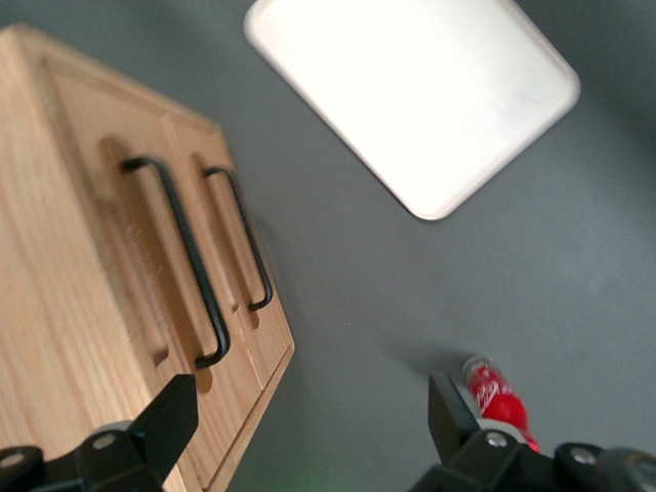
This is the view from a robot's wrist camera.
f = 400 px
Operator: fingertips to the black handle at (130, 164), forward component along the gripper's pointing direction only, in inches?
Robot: 5.8 inches
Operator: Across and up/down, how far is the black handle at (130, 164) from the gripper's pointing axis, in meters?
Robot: left by 0.140 meters / up by 0.096 meters
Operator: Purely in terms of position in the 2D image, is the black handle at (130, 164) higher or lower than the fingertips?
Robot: higher
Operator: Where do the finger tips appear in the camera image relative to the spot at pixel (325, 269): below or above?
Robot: below
